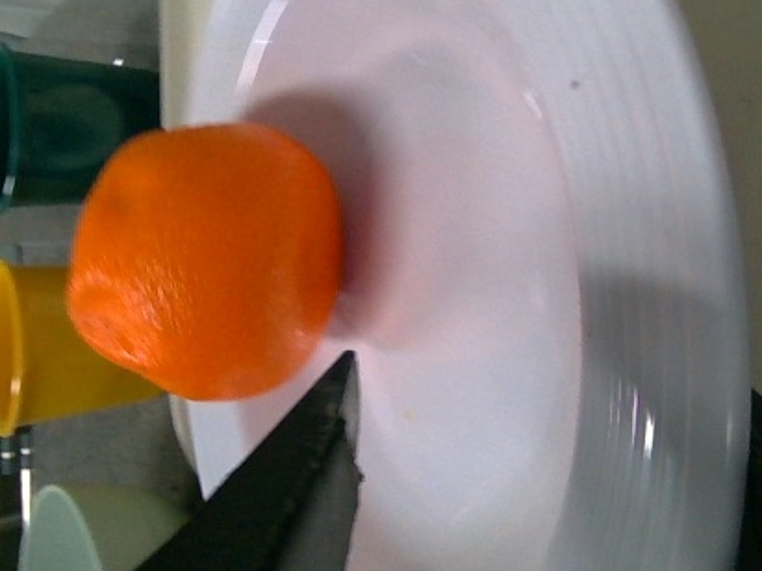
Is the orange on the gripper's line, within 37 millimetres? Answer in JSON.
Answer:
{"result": false}
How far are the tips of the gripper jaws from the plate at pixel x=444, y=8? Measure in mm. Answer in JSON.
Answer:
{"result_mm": 95}
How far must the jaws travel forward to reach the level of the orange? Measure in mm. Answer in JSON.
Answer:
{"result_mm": 69}
